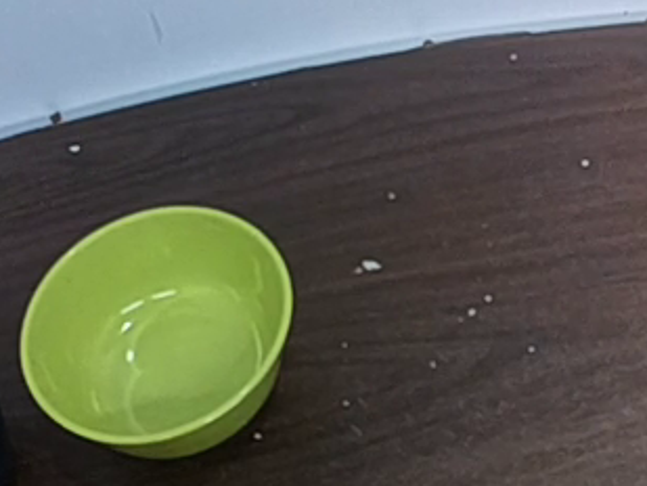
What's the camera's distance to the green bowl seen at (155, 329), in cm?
31.5 centimetres
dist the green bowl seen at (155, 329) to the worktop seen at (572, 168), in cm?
23.6 centimetres
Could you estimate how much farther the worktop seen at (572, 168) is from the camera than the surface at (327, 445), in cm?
9.0 centimetres
